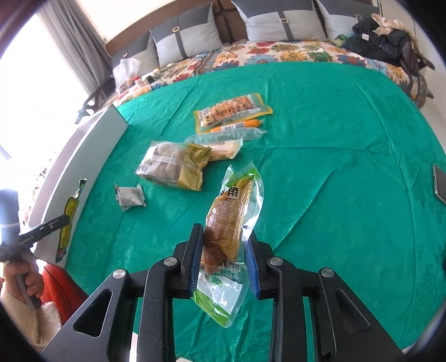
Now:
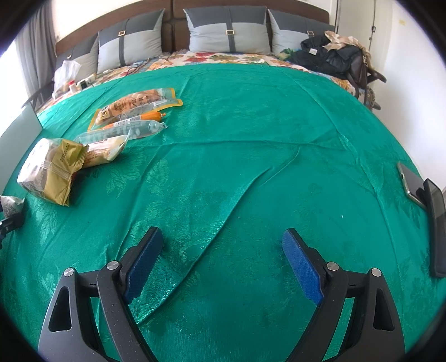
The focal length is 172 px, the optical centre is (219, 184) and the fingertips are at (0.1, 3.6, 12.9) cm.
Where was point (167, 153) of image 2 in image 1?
[271, 154]
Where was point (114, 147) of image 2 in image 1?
[234, 149]
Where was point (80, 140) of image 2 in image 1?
[194, 140]
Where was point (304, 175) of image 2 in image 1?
[358, 173]
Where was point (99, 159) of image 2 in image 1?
[221, 157]
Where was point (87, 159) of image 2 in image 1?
[210, 157]
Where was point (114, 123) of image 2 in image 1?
[220, 127]
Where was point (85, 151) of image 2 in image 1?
[210, 152]
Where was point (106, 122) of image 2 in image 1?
[211, 125]
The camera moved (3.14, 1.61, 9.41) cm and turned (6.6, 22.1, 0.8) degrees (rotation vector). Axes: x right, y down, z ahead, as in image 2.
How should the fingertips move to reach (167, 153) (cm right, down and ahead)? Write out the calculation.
In image 1: (271, 154)
Lens distortion: too large to triangulate
Depth ≈ 17.0 cm
Right of the camera ≈ -5.4 cm
Down from the camera ≈ -3.2 cm
Offset = (right, down, depth) − fingertips = (-5.4, -3.2, 17.0) − (0.1, 3.6, 12.9) = (-5.5, -6.8, 4.1) cm
Would the fingertips close on that exact spot? no
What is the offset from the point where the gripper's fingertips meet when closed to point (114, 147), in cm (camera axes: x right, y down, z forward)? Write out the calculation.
In image 1: (234, 149)
Lens distortion: too large to triangulate
Depth ≈ 14.8 cm
Right of the camera ≈ -10.6 cm
Down from the camera ≈ -3.7 cm
Offset = (right, down, depth) − fingertips = (-10.6, -3.7, 14.8) − (0.1, 3.6, 12.9) = (-10.7, -7.3, 1.9) cm
Would the fingertips close on that exact spot? no
